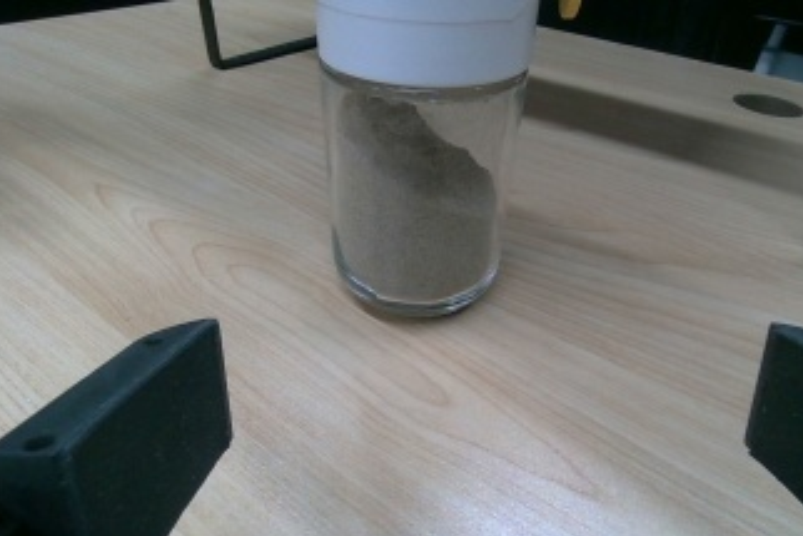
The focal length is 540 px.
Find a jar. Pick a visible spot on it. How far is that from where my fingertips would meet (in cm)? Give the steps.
Where the fingertips would meet: pixel (480, 330), depth ≈ 11.2 cm
Jar: pixel (422, 58), depth ≈ 12.3 cm
Ahead = object depth - fingertip depth = 12.3 - 11.2 = 1.1 cm
Right of the fingertips ≈ -1.2 cm
Down from the fingertips ≈ -6.1 cm
Distance = sqrt(ahead^2 + right^2 + down^2) = sqrt(1.1^2 + (-1.2)^2 + (-6.1)^2) = 6.3 cm
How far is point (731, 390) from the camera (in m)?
0.162
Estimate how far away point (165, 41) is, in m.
0.388
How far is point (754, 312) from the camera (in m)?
0.192
